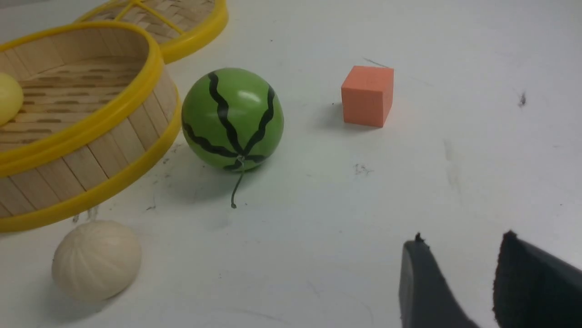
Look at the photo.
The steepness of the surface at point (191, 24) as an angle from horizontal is 1°.
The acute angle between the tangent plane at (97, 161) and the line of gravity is 5°.
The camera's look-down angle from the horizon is 43°.
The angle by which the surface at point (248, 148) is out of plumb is 2°.
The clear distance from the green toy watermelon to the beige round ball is 6.8 cm.
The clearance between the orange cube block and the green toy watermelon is 5.5 cm.
